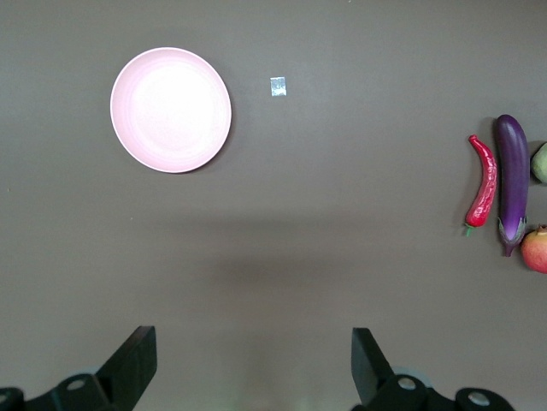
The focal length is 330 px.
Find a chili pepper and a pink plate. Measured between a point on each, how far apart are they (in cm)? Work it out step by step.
Chili pepper: at (477, 214), depth ≈ 57.1 cm
Pink plate: at (169, 98), depth ≈ 55.2 cm
Offset across the image ≈ 56.2 cm
Depth offset = 57.1 − 55.2 = 1.9 cm
Total distance = √(offset across the image² + depth offset²) = √(56.2² + 1.9²) = 56.2 cm
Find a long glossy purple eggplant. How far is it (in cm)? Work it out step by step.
Position in the image: (511, 141)
Opposite edges: (510, 115), (516, 245)
Apparent size = √((516 − 510)² + (245 − 115)²) = 130 px
True size ≈ 22.4 cm
Distance from the camera = focal length × true size ÷ apparent size = 330 × 22.4 ÷ 130 = 56.9 cm
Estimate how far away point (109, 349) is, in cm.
64.5
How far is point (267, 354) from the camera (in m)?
0.646
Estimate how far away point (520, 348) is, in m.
0.642
